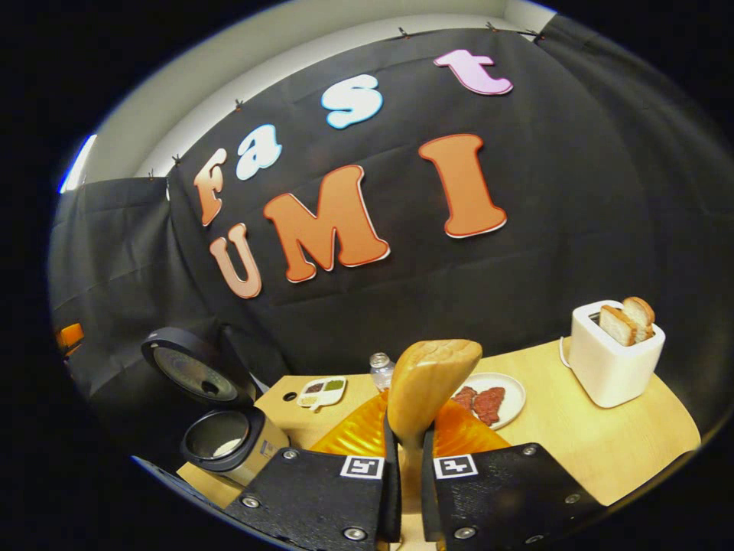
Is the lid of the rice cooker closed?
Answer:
No, it is open.
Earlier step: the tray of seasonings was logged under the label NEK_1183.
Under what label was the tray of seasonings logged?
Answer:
NEK_1183
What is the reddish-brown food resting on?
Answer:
The reddish-brown food is on a white round plate.
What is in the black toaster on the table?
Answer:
Bread, but the toaster is white.
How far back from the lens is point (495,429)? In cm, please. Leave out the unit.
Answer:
32.5
